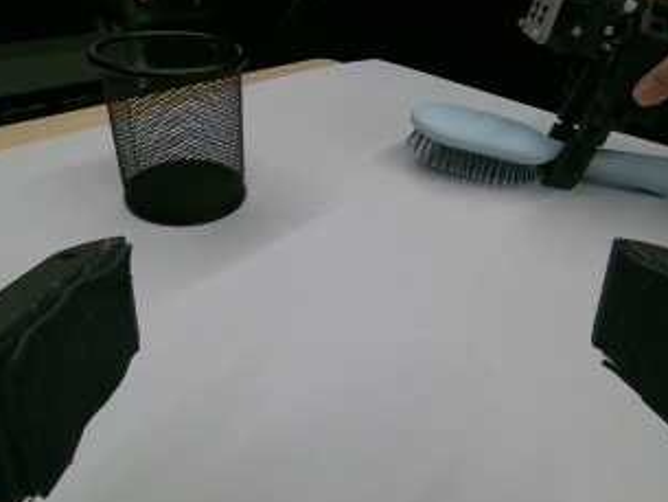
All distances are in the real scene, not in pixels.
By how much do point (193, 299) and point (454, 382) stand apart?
0.140 m

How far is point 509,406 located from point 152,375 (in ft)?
0.530

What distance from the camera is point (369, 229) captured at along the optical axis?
12.73 inches

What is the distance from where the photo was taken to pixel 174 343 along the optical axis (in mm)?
228

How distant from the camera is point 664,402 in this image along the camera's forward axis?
2.94 inches

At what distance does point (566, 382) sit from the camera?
0.229 m

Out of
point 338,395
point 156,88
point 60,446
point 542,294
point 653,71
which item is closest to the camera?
point 60,446

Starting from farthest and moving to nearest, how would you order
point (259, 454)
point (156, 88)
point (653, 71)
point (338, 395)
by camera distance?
point (653, 71) > point (156, 88) > point (338, 395) > point (259, 454)

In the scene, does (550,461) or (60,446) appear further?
(550,461)

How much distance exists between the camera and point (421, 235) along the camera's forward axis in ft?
1.057

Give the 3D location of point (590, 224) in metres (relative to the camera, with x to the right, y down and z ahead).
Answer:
(0.191, -0.020, 0.353)

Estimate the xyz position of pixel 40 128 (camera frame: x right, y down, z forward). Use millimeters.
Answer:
(-270, -113, 437)

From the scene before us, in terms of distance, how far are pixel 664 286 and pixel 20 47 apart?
1819 mm

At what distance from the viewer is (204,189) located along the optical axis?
30.1 cm

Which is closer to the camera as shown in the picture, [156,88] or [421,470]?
[421,470]

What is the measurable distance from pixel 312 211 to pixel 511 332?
0.154 meters

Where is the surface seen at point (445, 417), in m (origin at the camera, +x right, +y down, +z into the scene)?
(0.049, 0.073, 0.207)

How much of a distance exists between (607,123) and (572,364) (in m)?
0.206

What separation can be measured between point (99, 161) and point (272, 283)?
0.649 ft

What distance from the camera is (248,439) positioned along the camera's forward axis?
191 mm

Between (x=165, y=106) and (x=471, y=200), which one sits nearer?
(x=165, y=106)

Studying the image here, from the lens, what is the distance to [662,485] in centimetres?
19.0

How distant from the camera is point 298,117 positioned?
0.473 metres
